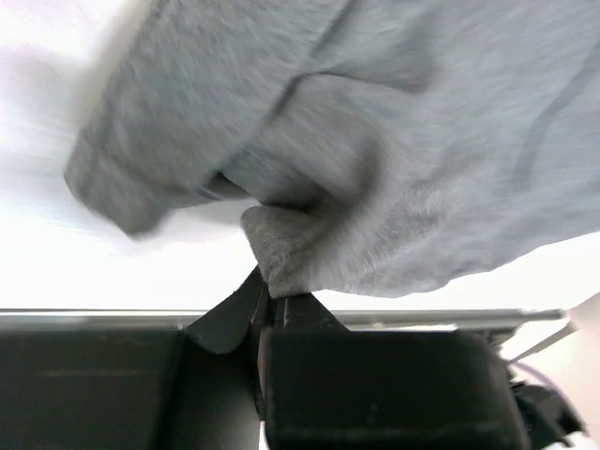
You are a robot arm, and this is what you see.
Now determine: the spot at pixel (x=77, y=199) or the spot at pixel (x=475, y=304), which is farther from the camera? Answer in a sentence. The spot at pixel (x=475, y=304), it's more distant.
Which one is closer up, the spot at pixel (x=76, y=269) or the spot at pixel (x=143, y=56)? Answer in a sentence. I'd say the spot at pixel (x=143, y=56).
how far away is the spot at pixel (x=446, y=388) from the camera in this shot
(in inches) Tell me briefly. Around 1.2 inches.
